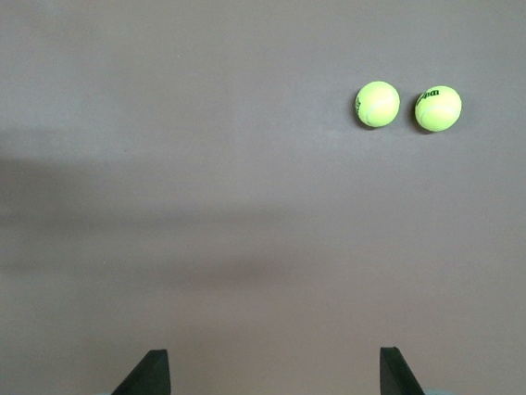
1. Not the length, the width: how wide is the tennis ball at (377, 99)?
2.6 inches
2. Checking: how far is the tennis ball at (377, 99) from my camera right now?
20.9 inches
